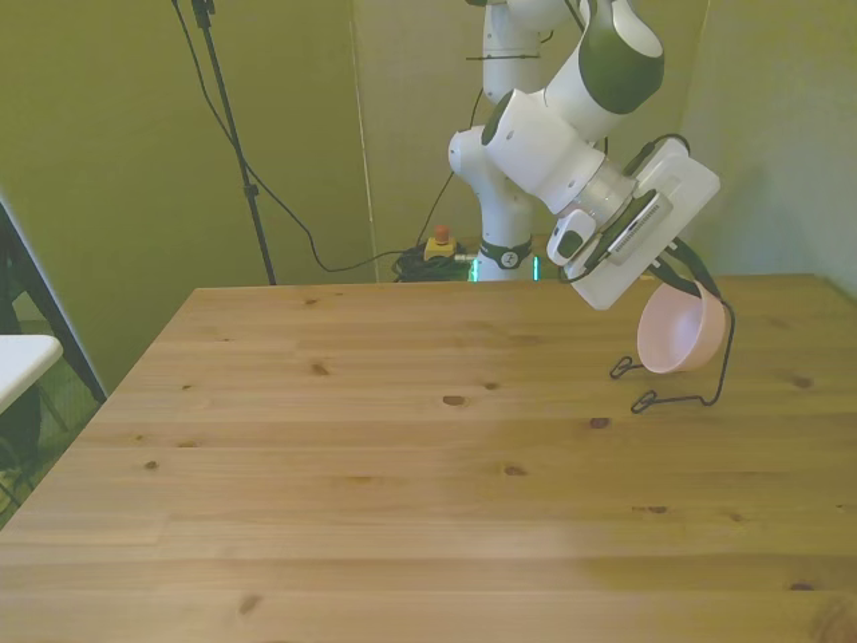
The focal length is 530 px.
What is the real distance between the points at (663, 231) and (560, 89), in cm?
20.1
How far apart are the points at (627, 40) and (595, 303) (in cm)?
28.3
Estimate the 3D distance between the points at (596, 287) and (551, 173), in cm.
15.0
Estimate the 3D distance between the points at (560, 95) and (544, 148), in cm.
8.0
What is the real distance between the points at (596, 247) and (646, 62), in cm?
19.5
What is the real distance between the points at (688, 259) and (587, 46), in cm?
26.5
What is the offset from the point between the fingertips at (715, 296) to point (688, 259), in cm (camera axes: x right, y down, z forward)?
-4.2, -4.3, -2.0
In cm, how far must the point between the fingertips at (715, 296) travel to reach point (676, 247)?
8.4
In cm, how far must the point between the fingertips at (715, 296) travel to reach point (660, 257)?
8.8
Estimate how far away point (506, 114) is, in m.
0.577
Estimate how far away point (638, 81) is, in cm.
55.0
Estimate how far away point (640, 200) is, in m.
0.602
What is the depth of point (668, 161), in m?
0.586
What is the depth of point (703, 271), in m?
0.624
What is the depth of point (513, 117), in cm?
57.4
